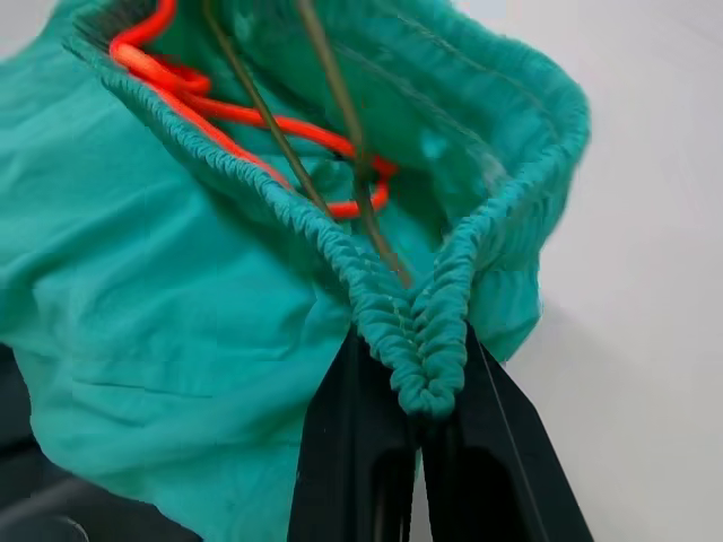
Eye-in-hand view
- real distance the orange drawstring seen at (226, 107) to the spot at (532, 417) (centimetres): 15.2
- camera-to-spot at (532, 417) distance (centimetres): 6.3
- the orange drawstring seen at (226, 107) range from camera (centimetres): 16.7
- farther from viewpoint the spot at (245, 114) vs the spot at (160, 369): spot at (245, 114)
